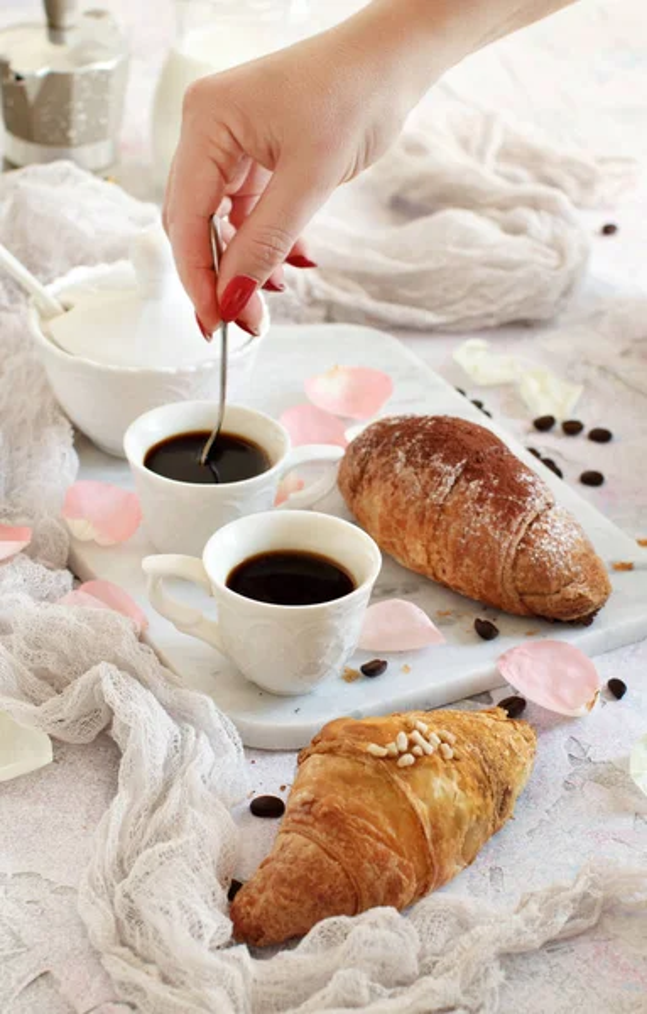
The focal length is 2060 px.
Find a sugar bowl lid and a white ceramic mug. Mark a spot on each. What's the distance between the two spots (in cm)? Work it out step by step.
Sugar bowl lid: pixel (134, 313), depth ~ 93.2 cm
White ceramic mug: pixel (267, 626), depth ~ 79.4 cm
Offset in the image plane ~ 14.8 cm
Depth offset = 93.2 - 79.4 = 13.8 cm
Total distance = sqrt(offset in the image plane**2 + depth offset**2) = sqrt(14.8**2 + 13.8**2) = 20.2 cm
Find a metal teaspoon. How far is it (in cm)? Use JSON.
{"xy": [223, 354], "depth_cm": 89.4}
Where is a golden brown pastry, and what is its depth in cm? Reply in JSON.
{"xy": [384, 817], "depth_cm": 73.7}
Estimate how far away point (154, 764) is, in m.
0.774
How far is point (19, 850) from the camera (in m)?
0.758
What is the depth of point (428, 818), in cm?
73.9
